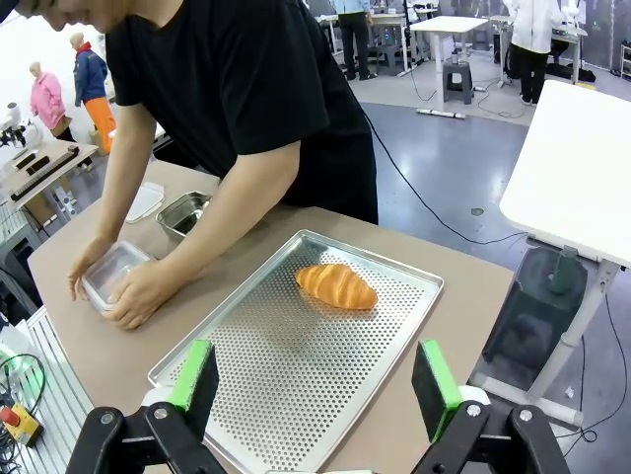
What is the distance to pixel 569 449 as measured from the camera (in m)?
0.905

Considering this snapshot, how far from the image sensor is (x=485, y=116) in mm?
3052

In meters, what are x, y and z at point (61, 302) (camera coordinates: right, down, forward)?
(-0.611, 0.137, 0.692)

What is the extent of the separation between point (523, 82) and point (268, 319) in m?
3.908

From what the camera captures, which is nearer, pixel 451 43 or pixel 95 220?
pixel 95 220

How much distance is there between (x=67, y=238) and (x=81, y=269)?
389 millimetres

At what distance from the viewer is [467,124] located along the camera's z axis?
2936 mm

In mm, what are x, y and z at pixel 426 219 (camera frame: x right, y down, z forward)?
(655, -152, 2059)

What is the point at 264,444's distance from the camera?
40.7cm

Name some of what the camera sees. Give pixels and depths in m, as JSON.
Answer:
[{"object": "tray", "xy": [266, 375], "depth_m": 0.488}]

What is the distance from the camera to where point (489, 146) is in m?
2.594

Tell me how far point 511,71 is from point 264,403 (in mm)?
4737

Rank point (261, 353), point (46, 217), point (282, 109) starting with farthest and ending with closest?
point (46, 217) > point (261, 353) > point (282, 109)

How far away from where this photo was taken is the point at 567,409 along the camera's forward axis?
0.991 m

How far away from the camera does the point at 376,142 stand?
2899mm

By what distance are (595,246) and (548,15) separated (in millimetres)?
3315

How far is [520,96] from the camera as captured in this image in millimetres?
3387

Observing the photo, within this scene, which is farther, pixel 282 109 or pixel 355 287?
pixel 355 287
